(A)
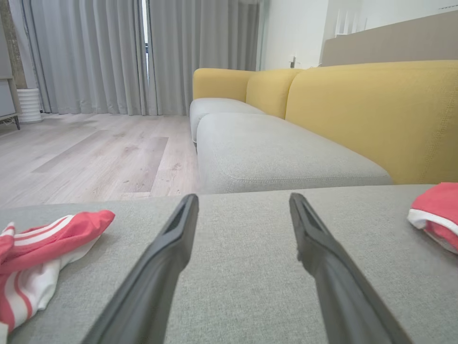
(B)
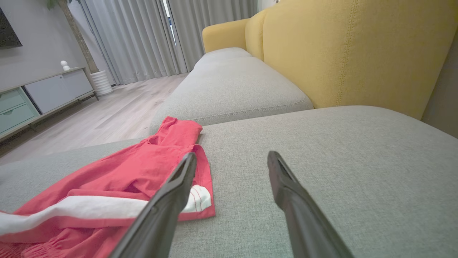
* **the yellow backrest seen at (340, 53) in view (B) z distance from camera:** 44.9 centimetres
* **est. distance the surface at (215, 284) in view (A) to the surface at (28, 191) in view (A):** 136.4 centimetres
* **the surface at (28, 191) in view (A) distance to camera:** 117.4 centimetres
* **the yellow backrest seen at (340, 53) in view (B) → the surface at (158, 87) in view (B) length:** 261.7 centimetres
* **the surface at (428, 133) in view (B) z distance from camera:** 27.3 centimetres
